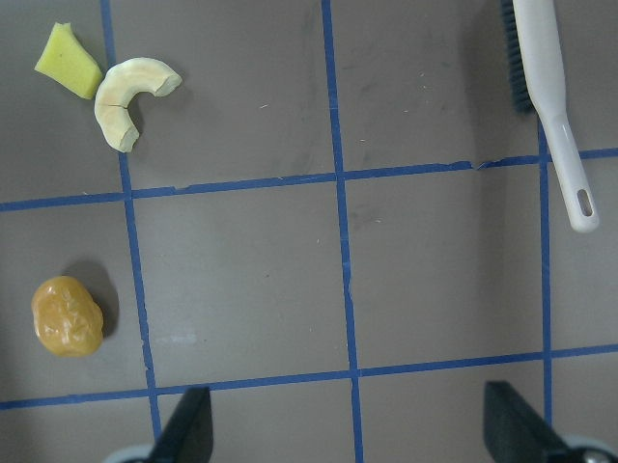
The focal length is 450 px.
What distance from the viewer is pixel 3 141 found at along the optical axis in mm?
505

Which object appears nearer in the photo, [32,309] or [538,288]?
[32,309]

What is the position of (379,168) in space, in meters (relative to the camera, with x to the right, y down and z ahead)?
(0.079, -0.075, 0.516)

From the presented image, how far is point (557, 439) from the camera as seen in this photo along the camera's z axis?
11.2cm

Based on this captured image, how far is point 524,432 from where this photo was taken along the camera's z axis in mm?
117

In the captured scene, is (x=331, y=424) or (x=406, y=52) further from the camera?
(x=331, y=424)

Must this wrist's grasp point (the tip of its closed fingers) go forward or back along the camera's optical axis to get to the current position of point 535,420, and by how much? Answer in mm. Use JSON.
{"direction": "back", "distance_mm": 42}

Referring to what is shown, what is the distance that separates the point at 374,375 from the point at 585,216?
0.291 meters

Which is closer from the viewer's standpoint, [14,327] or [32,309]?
[32,309]

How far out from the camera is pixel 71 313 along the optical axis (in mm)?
478

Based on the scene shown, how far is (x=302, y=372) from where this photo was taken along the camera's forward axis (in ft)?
1.784

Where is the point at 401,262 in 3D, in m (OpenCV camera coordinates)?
(0.107, 0.035, 0.530)

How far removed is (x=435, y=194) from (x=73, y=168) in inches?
16.35

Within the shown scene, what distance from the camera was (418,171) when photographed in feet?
1.699

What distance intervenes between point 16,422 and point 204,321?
0.867 ft

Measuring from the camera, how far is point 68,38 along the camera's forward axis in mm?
474

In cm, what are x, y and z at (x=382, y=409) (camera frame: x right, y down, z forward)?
(8.9, 21.7, 55.2)

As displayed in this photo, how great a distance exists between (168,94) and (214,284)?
0.732ft

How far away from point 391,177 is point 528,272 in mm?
201

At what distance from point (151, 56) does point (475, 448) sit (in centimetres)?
60.8

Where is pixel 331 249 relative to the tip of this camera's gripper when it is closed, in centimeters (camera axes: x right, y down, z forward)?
(1.3, -3.9, 36.6)

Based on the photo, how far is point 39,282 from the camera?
0.524m

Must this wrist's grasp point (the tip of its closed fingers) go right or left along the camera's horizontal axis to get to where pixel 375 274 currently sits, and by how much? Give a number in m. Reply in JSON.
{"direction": "right", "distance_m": 0.065}

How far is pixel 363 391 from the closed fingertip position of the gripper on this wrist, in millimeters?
414

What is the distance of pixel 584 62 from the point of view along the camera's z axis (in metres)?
0.507
